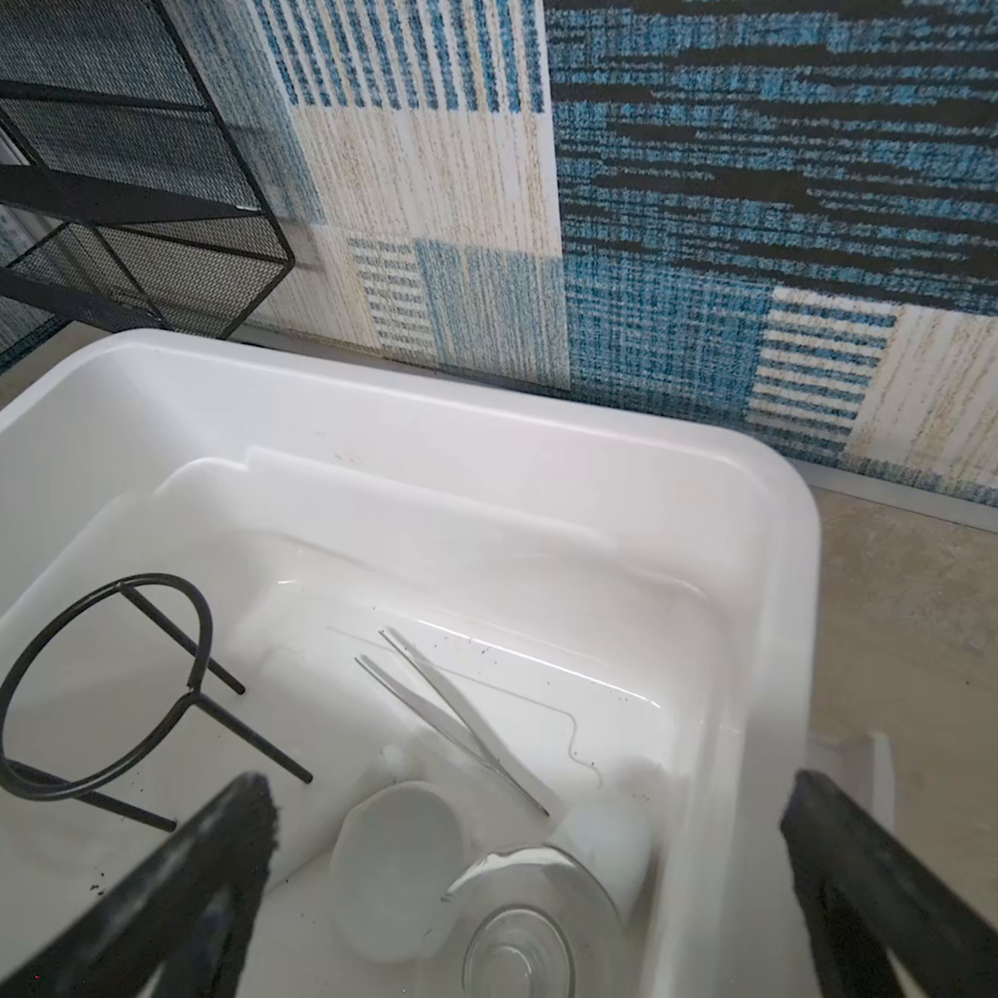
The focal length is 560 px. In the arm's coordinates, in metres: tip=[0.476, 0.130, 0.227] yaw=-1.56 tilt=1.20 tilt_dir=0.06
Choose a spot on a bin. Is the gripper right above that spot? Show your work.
Bin: pixel (778, 622)
Going straight down, the gripper lands at: (578, 929)
Offset right in the image ≈ 0.062 m
Offset up in the image ≈ 0.047 m
Image right, in the arm's axes = (cos(yaw), sin(yaw)) = (cos(-1.56), sin(-1.56)) = (0.011, -1.000)
Image up, in the arm's axes = (-sin(yaw), cos(yaw)) = (1.000, 0.011)
Move = offset right * image right + offset up * image up = 0.062 * (0.011, -1.000) + 0.047 * (1.000, 0.011) = (0.048, -0.061) m
New position = tip + move = (0.476, 0.130) + (0.048, -0.061) = (0.524, 0.069) m
Distance to move = sqrt(0.048^2 + (-0.061)^2) = 0.078 m
Lined up (within 0.02 m)? 0.078 >= 0.02, so no
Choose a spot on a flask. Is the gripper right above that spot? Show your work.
Flask: pixel (520, 942)
Going straight down, the gripper lands at: (578, 929)
Offset right in the image ≈ -0.020 m
Offset up in the image ≈ -0.004 m
Image right, in the arm's axes = (cos(yaw), sin(yaw)) = (cos(-1.56), sin(-1.56)) = (0.011, -1.000)
Image up, in the arm's axes = (-sin(yaw), cos(yaw)) = (1.000, 0.011)
Move = offset right * image right + offset up * image up = -0.020 * (0.011, -1.000) + (-0.004) * (1.000, 0.011) = (-0.004, 0.020) m
New position = tip + move = (0.476, 0.130) + (-0.004, 0.020) = (0.472, 0.150) m
Distance to move = sqrt((-0.004)^2 + 0.020^2) = 0.02040 m
Lined up (within 0.02 m)? 0.02040 >= 0.02, so no
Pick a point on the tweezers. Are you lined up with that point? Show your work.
Tweezers: pixel (459, 722)
Going straight down, the gripper lands at: (578, 929)
Offset right in the image ≈ -0.062 m
Offset up in the image ≈ 0.094 m
Image right, in the arm's axes = (cos(yaw), sin(yaw)) = (cos(-1.56), sin(-1.56)) = (0.011, -1.000)
Image up, in the arm's axes = (-sin(yaw), cos(yaw)) = (1.000, 0.011)
Move = offset right * image right + offset up * image up = -0.062 * (0.011, -1.000) + 0.094 * (1.000, 0.011) = (0.093, 0.063) m
New position = tip + move = (0.476, 0.130) + (0.093, 0.063) = (0.569, 0.193) m
Distance to move = sqrt(0.093^2 + 0.063^2) = 0.112 m
Lined up (within 0.02 m)? 0.112 >= 0.02, so no
